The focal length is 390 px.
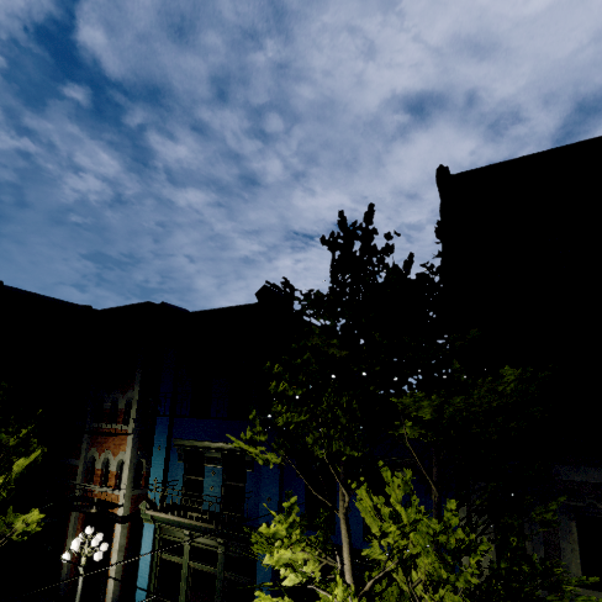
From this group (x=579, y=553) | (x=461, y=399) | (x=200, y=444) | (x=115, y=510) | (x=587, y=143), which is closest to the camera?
(x=461, y=399)

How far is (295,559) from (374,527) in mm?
1656

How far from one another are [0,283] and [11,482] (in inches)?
511

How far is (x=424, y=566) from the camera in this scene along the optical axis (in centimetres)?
563

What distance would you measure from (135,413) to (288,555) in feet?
40.1

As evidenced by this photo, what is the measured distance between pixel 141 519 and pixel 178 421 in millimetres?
4907

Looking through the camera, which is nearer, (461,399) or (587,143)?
(461,399)

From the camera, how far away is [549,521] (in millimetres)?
7091

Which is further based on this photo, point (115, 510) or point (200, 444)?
point (115, 510)

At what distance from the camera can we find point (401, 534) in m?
5.58

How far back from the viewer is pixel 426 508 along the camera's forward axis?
9620mm

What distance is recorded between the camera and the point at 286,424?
562 cm

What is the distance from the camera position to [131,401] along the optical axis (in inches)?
653

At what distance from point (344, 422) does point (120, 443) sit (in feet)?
43.1

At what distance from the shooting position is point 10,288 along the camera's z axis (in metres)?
21.6

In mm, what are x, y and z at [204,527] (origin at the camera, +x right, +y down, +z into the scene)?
(-3105, 7276, 12209)

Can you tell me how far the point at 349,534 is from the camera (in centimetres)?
700

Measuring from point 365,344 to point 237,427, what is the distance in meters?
8.56

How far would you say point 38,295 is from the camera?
22.8 m

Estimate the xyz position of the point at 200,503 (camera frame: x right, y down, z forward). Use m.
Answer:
(-3.47, 7.03, 13.19)

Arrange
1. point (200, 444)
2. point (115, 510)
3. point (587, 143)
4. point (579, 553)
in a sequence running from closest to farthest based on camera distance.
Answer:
point (579, 553) < point (587, 143) < point (200, 444) < point (115, 510)

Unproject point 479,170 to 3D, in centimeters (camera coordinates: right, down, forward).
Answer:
(486, -350, 1102)

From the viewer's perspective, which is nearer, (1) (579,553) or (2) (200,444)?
(1) (579,553)
